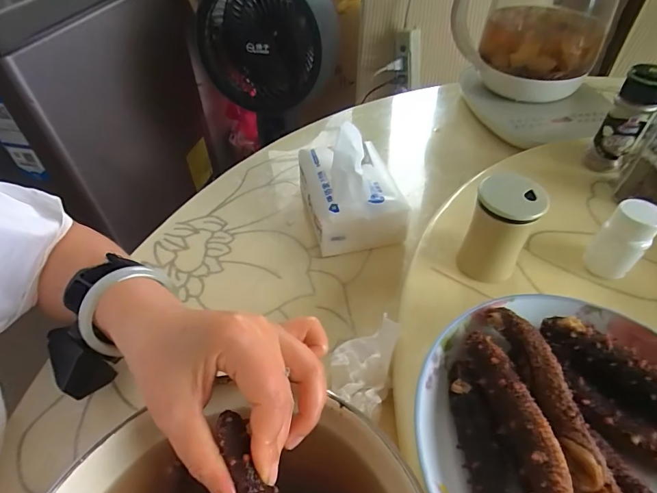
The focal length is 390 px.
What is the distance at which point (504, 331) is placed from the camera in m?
0.257

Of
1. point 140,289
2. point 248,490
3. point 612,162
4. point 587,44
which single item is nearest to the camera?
point 248,490

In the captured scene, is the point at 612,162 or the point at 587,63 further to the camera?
the point at 587,63

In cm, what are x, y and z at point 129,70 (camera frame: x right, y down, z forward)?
(-54.5, -48.0, 106.1)

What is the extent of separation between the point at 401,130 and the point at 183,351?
0.607 meters

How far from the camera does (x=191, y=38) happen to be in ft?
3.157

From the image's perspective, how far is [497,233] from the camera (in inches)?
12.32

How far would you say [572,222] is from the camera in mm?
384

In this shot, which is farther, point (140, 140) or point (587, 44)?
point (140, 140)

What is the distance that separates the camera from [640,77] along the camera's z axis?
14.84 inches

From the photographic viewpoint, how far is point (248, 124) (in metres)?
1.202

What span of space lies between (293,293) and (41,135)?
607 millimetres

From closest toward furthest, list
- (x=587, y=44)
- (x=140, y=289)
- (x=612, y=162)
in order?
(x=140, y=289), (x=612, y=162), (x=587, y=44)

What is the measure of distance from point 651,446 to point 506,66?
490 millimetres

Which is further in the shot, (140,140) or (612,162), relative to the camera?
(140,140)

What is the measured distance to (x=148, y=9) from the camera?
3.115 feet

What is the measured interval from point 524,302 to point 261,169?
0.351 metres

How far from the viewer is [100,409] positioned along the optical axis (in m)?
0.308

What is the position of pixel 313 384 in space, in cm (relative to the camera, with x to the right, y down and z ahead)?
(-0.8, 7.9, 22.2)

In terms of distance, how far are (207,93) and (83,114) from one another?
0.365 metres

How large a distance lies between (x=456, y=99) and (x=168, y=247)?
496 millimetres

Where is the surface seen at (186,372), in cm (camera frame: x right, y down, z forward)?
(-7.4, 6.6, 20.3)

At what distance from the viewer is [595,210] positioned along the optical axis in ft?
1.300
